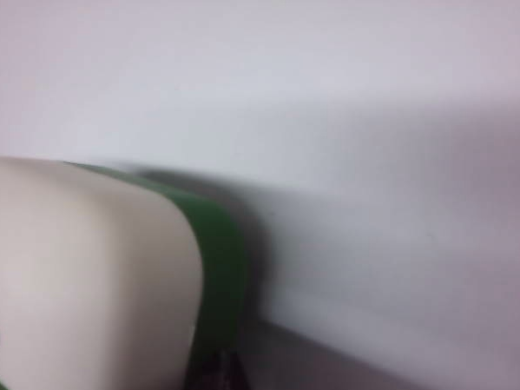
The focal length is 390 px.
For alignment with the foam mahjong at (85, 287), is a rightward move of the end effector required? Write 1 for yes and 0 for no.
0

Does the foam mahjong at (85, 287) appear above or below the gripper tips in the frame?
above

